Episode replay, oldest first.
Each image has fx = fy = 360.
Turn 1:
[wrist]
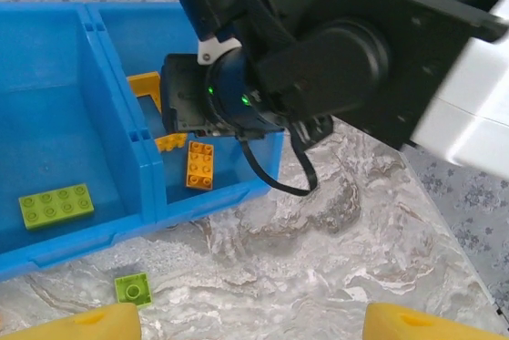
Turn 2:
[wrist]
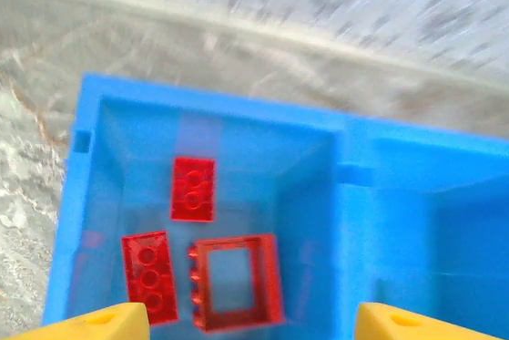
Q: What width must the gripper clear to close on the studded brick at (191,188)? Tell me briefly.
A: Maybe 0.031 meters.
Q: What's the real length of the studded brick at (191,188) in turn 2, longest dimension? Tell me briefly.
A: Approximately 0.047 meters.
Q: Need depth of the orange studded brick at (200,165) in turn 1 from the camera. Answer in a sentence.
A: Its depth is about 0.440 meters.
